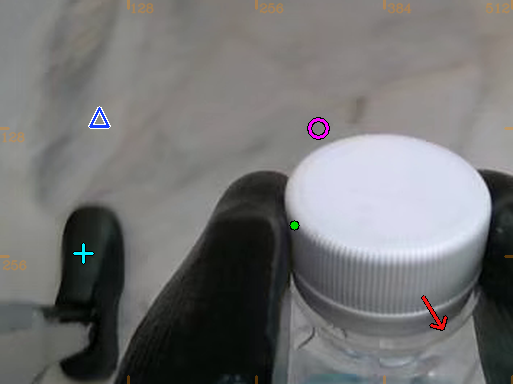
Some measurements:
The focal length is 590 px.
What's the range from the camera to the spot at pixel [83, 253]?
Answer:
25.8 inches
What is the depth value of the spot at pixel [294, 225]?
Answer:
3.1 inches
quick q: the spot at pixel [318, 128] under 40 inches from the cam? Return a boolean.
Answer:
True
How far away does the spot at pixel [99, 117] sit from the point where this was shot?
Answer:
28.7 inches
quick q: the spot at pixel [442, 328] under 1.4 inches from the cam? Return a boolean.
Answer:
False
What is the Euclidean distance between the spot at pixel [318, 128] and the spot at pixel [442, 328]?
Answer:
24.4 inches
